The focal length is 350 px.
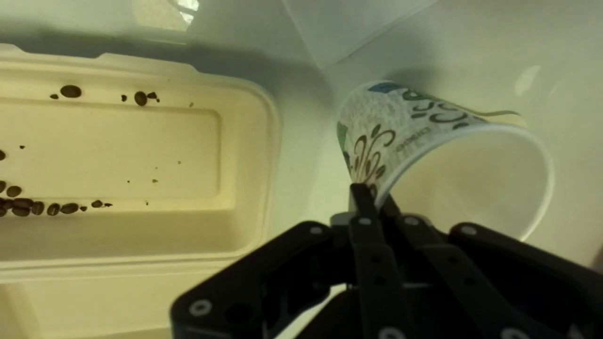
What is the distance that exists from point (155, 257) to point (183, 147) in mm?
89

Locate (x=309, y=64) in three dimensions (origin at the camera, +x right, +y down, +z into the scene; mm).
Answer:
(4, -78, 254)

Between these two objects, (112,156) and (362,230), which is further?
(112,156)

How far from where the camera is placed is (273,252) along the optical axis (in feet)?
0.351

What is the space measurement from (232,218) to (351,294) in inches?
8.87

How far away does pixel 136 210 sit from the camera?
286 mm

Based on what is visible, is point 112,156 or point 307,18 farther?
point 112,156

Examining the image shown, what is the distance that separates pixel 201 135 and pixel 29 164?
12.2 centimetres

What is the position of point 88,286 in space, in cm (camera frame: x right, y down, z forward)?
(-19.6, 10.5, 31.5)

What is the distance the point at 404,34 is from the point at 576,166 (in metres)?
0.265

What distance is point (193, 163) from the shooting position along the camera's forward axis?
275mm

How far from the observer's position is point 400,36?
0.258 m

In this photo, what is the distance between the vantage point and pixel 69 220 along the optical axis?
0.899 feet

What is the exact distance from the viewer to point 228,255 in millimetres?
286

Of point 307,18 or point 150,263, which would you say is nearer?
point 307,18

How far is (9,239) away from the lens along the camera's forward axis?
0.256 m

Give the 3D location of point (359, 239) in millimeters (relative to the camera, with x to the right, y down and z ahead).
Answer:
(18, 22, 113)

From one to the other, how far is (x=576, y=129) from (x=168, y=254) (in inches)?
15.70

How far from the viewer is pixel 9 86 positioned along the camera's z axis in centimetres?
22.1

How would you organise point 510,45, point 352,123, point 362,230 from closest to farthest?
1. point 362,230
2. point 352,123
3. point 510,45

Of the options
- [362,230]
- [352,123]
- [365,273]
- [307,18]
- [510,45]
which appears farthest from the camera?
[510,45]

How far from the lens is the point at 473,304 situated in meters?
0.078

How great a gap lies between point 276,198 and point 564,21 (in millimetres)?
277
